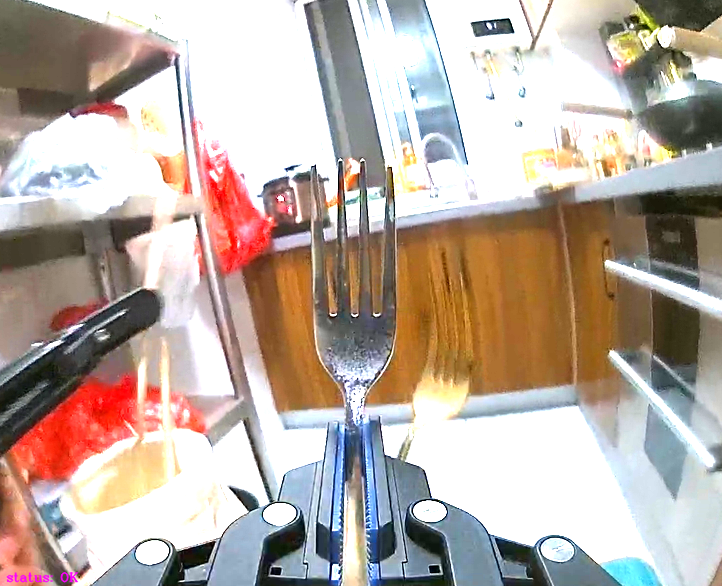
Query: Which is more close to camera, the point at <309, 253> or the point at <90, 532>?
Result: the point at <90, 532>
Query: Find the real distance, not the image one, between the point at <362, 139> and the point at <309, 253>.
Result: 3.0 feet
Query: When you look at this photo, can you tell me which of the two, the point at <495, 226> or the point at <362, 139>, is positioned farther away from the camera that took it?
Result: the point at <362, 139>
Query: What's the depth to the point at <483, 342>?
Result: 4.7 feet
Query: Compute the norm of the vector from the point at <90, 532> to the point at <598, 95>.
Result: 6.5 feet
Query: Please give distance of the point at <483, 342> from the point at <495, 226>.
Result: 1.3 feet
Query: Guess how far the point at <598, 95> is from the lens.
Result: 4.6 feet
